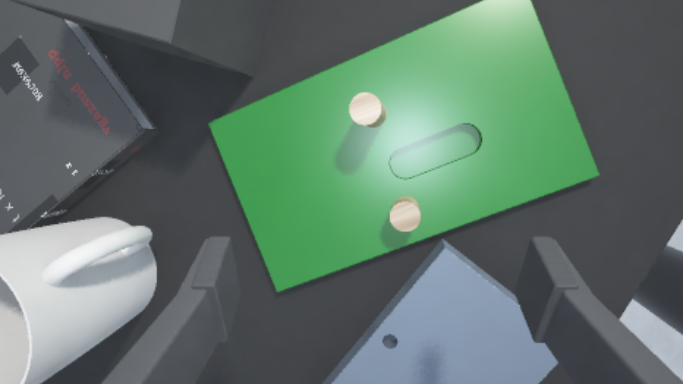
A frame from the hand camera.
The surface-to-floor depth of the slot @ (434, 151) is 0.3 in.
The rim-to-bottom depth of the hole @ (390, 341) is 0.4 in.
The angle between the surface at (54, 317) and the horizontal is 89 deg.
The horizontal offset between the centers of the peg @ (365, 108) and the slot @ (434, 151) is 1.6 in.
